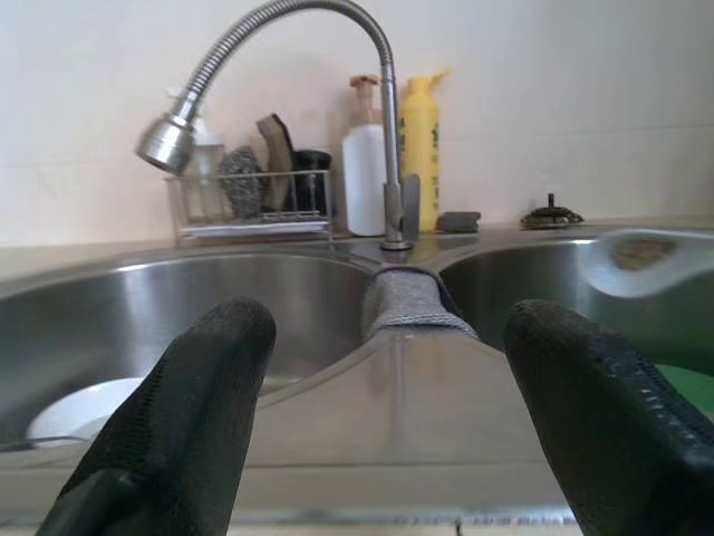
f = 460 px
- Is the camera more than 50 cm away from the tap near column 261, row 17? Return a boolean.
- False
- Could you figure out which of the spot at pixel column 450, row 493 and the spot at pixel column 51, row 468 is farther away?
- The spot at pixel column 51, row 468
- What's the z-distance of the spot at pixel column 460, row 285 from the camera in cm? Roughly is fine.
- 47 cm
- the depth at the spot at pixel column 488, row 65 in cm? Roughly is fine.
- 57 cm
- If you measured straight from the tap near column 261, row 17 to the spot at pixel column 406, row 476 with a ruler, what would you get in cm? Roughly is fine.
- 40 cm
- Camera-to-spot at pixel column 345, row 432 range in cm? Roughly is fine.
- 18 cm
